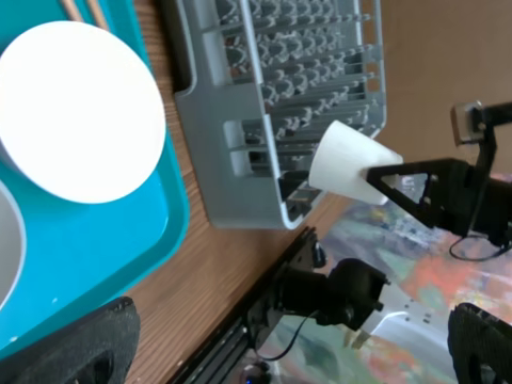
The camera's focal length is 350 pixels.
I'm teleoperating. How do I nudge the gripper in its own frame to get to the bowl at column 73, row 117 in inches?
Answer:
6.6 inches to the left, 0.4 inches up and 7.4 inches forward, relative to the hand.
